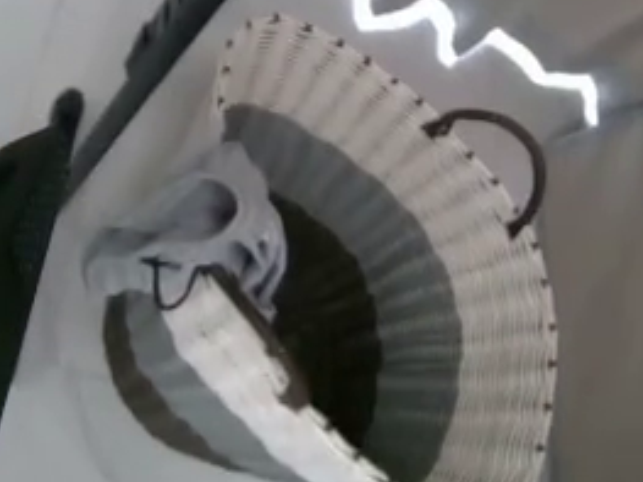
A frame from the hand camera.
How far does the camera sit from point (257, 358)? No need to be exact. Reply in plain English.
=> The z-distance from the camera to point (257, 358) is 0.67 m.
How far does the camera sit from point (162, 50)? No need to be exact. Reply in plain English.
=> The z-distance from the camera to point (162, 50) is 0.59 m.
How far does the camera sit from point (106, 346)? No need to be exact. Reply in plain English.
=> The z-distance from the camera to point (106, 346) is 1.01 m.
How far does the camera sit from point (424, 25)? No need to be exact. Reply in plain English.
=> The z-distance from the camera to point (424, 25) is 1.43 m.
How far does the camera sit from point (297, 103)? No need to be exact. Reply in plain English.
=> The z-distance from the camera to point (297, 103) is 0.86 m.
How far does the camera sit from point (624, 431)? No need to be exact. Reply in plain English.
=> The z-distance from the camera to point (624, 431) is 1.26 m.
